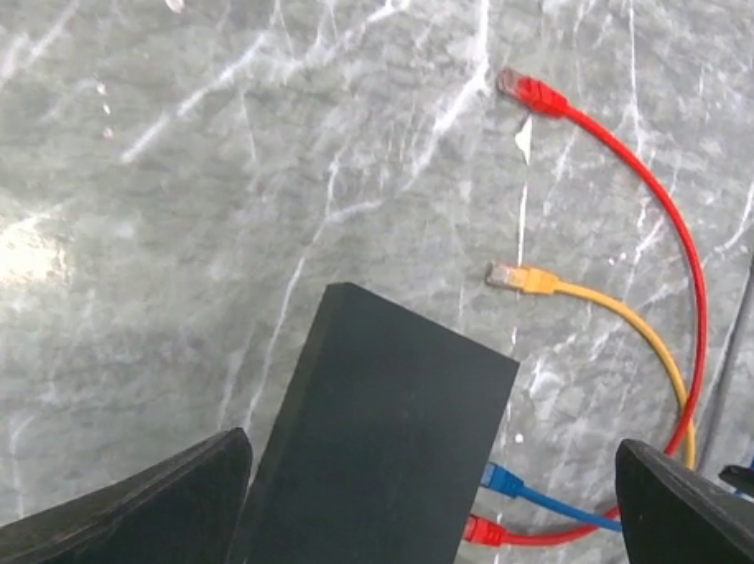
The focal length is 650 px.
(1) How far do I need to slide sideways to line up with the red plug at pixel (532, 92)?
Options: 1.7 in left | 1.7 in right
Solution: 1.7 in right
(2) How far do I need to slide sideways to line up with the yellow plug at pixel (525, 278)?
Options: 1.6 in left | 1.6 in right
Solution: 1.6 in right
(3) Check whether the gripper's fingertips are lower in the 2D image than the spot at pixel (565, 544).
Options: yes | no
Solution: no
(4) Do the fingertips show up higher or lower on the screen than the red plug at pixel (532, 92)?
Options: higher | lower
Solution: lower
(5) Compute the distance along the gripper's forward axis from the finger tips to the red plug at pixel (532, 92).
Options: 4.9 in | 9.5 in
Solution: 9.5 in
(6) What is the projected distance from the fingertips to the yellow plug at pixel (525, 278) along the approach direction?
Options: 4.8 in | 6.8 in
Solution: 6.8 in
